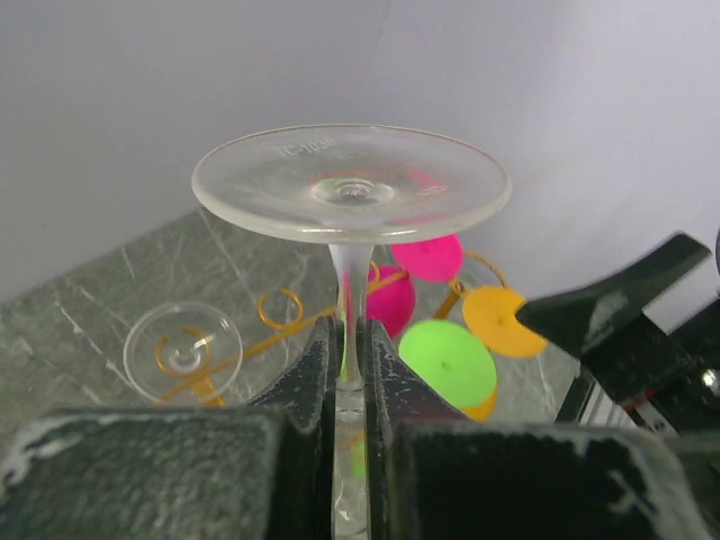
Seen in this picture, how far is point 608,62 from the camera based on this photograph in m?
0.63

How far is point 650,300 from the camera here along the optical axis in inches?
10.37

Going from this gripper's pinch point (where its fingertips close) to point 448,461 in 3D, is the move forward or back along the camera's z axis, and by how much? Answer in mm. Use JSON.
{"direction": "back", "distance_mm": 117}

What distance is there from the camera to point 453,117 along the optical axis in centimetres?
81.1

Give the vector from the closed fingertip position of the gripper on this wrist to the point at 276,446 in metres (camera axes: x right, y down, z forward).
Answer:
(-0.008, -0.005, -0.115)

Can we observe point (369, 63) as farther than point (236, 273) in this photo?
Yes

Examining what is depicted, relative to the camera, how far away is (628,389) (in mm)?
264

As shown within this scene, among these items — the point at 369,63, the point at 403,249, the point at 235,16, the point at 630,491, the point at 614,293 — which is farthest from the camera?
the point at 369,63

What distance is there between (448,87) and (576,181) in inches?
10.99

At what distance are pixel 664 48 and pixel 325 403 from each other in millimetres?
730

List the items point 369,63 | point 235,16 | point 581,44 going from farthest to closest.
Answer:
point 369,63
point 581,44
point 235,16

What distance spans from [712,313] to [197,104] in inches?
24.79

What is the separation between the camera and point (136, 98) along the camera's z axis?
54.4 centimetres

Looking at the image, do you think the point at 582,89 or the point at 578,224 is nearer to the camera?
the point at 582,89

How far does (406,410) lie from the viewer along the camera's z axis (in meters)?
0.08

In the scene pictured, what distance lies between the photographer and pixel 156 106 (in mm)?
573

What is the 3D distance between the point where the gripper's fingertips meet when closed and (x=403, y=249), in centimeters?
25.4

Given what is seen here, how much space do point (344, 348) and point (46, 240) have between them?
625 mm

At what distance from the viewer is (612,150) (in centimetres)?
68.0

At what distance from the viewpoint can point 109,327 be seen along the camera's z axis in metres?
0.61

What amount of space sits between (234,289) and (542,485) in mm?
715

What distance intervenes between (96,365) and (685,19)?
0.89 m

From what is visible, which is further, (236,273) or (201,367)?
(236,273)

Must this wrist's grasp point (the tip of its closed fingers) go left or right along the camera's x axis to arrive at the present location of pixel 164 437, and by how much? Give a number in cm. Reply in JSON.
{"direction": "left", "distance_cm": 1.6}

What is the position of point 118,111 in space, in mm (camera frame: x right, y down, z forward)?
(-296, -198, 537)

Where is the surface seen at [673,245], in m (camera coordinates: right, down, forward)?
(0.193, -0.017, 0.267)

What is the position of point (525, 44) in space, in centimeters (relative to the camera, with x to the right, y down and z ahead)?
(26.1, -35.7, 68.1)
